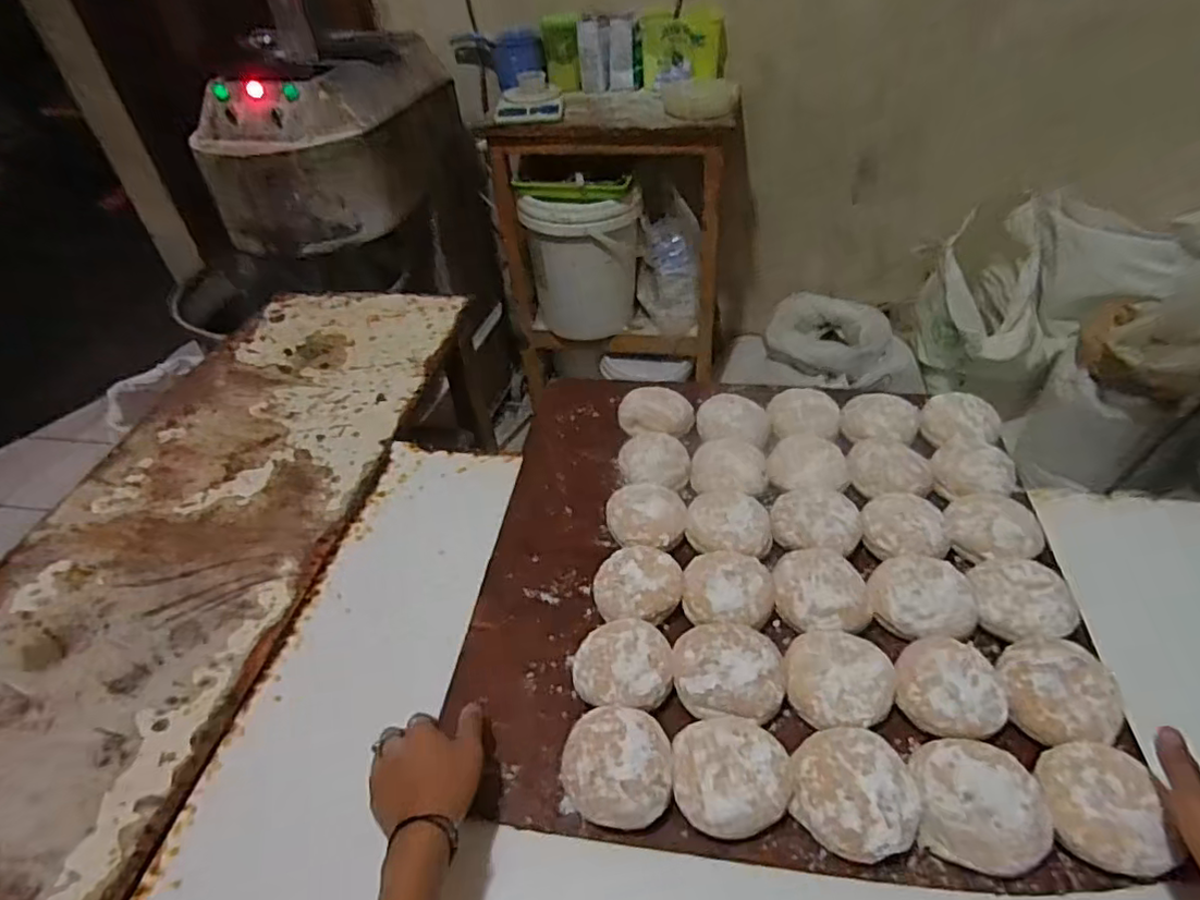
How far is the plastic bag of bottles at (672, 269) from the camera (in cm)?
169.7
